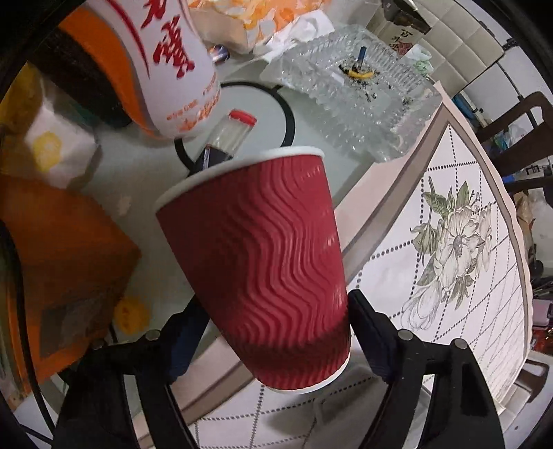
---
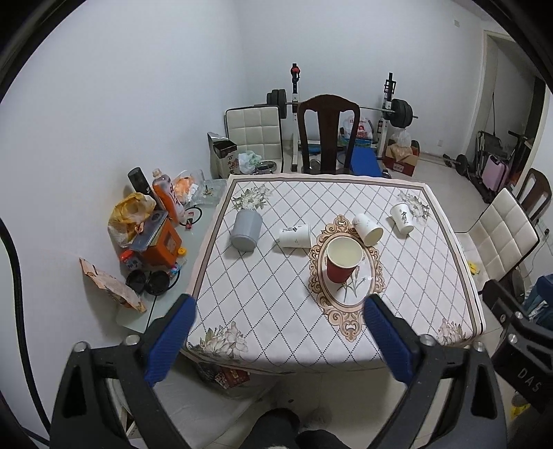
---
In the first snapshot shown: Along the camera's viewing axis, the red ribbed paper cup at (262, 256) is 0.069 m out.
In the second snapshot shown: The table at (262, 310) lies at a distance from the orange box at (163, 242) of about 0.349 m.
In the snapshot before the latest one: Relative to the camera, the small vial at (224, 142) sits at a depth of 0.146 m.
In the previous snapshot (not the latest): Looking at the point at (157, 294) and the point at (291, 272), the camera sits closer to the point at (291, 272).
